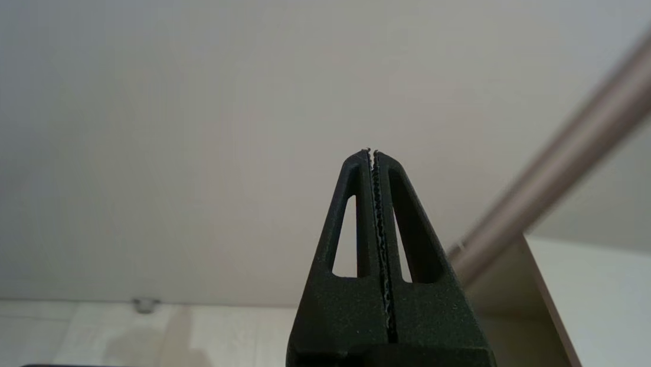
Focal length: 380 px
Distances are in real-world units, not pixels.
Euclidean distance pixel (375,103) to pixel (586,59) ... 10.3 inches.
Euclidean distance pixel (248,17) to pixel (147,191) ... 12.9 inches.
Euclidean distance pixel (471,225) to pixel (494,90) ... 12.2 inches.
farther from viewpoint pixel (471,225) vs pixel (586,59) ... Pixel (471,225).
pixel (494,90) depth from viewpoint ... 18.8 inches.
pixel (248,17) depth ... 15.6 inches.
